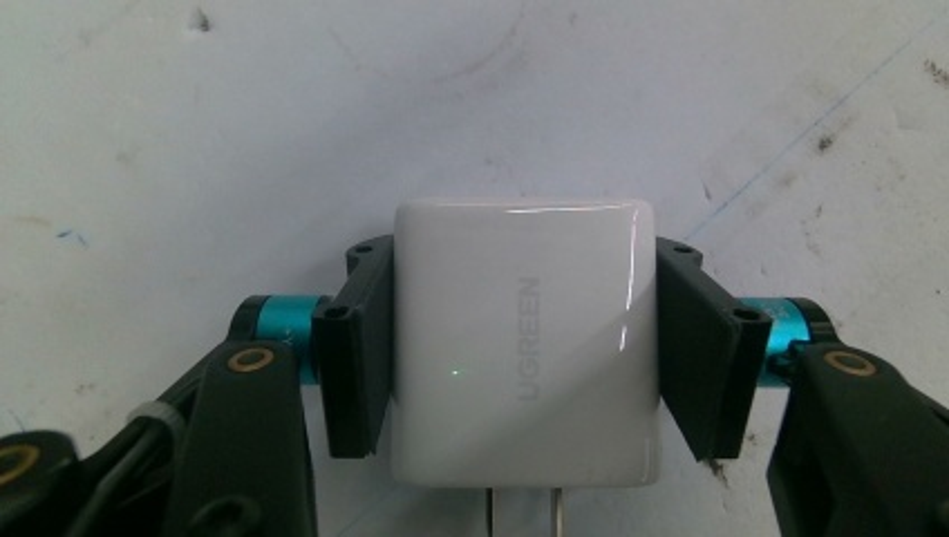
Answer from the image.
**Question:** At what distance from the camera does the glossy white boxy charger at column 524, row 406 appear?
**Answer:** The estimated depth of the glossy white boxy charger at column 524, row 406 from the camera is 8 cm.

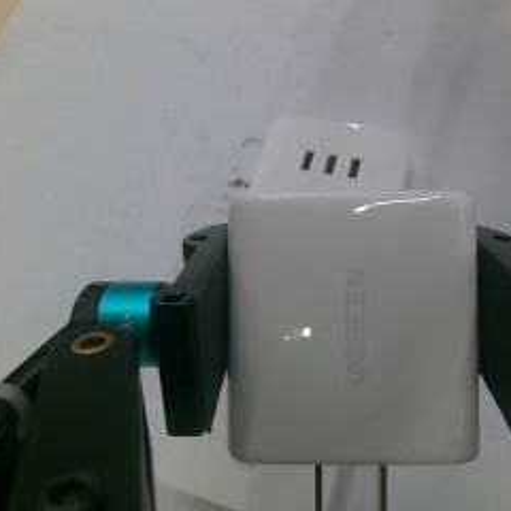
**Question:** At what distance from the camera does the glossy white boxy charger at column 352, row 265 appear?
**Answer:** The estimated depth of the glossy white boxy charger at column 352, row 265 from the camera is 9 cm.

